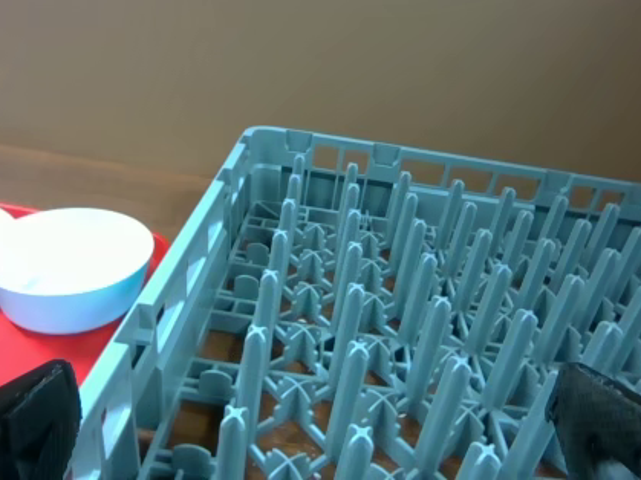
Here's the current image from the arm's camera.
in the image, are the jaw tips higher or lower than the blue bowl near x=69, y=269 lower
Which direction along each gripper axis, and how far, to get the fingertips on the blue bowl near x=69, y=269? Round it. 7 inches left, 5 inches down and 9 inches forward
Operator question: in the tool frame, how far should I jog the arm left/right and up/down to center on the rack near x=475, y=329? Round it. 5 inches right and 7 inches down
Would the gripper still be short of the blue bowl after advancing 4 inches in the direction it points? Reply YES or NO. YES
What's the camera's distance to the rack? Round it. ~15 inches
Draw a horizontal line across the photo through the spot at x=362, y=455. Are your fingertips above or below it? above
